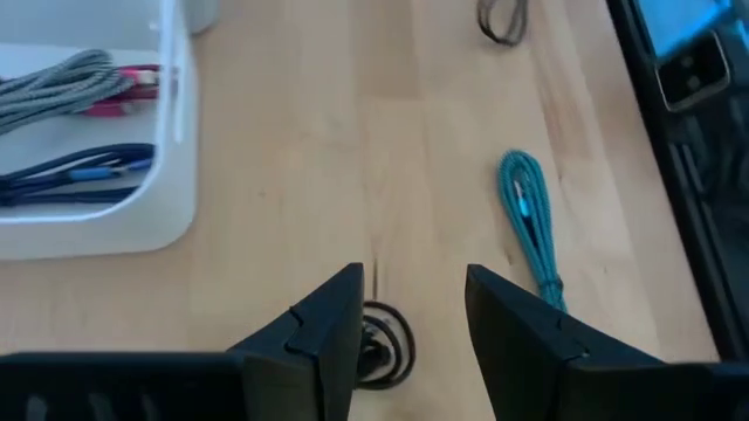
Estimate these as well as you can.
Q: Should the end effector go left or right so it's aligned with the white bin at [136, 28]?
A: Left.
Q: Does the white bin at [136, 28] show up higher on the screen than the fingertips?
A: Yes.
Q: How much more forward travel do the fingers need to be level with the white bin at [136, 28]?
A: Approximately 135 mm.
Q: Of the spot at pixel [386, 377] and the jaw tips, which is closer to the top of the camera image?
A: The jaw tips.
